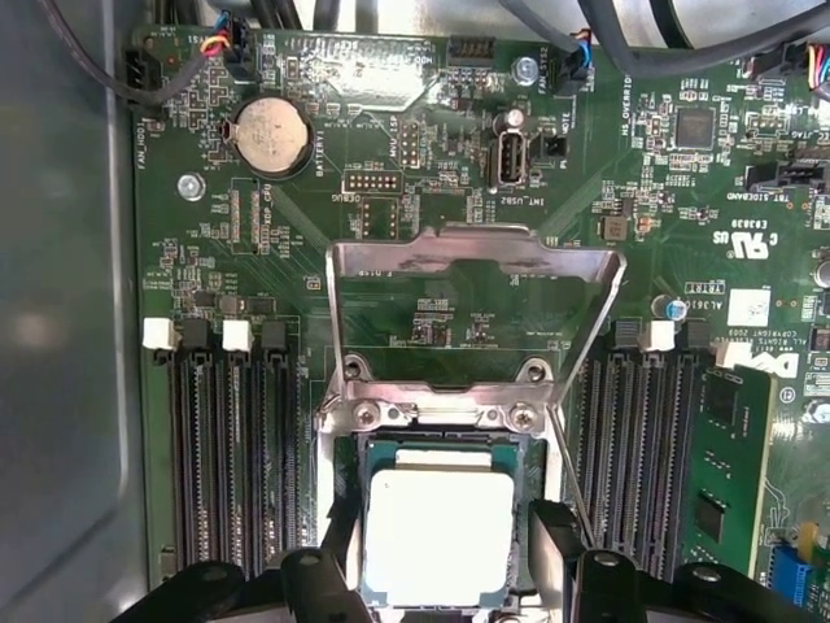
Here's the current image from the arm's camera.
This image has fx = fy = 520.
Input: Quick one: depth of the motherboard at (428, 195)?
Output: 15.1 cm
Input: Please work out how wide the coin cell battery at (270, 136) is.
Output: 2.4 cm
